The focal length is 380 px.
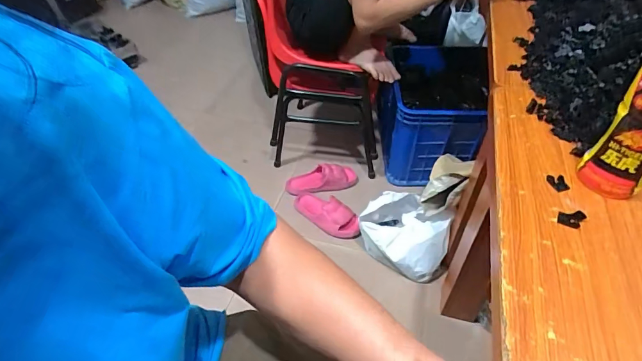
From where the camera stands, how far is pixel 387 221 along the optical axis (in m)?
1.101

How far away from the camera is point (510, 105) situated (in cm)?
58.7

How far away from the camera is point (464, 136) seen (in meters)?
1.124

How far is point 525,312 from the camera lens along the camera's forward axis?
14.23 inches

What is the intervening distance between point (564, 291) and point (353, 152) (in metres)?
1.082

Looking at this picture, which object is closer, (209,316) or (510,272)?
(510,272)

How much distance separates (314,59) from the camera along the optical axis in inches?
43.95

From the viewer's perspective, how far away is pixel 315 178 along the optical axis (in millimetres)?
1272

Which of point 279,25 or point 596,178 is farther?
point 279,25

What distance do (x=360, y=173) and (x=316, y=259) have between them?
1.032m

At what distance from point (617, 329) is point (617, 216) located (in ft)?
0.493

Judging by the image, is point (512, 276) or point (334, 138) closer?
point (512, 276)

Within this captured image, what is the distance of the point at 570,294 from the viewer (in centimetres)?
37.4

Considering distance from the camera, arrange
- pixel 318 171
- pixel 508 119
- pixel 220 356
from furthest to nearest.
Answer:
pixel 318 171
pixel 508 119
pixel 220 356

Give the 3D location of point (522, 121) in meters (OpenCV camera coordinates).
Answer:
(0.302, -0.088, 0.568)

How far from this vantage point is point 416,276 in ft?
3.300

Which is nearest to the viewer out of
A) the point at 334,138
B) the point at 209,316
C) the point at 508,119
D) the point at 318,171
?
the point at 209,316

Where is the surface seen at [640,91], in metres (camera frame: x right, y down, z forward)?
(0.324, -0.091, 0.384)

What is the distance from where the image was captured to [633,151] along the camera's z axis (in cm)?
41.3

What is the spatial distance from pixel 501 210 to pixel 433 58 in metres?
1.097

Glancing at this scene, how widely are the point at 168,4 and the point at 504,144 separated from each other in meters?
2.626

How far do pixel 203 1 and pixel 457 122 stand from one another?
6.483ft

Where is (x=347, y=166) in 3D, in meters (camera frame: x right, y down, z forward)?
(0.095, -0.052, 1.360)
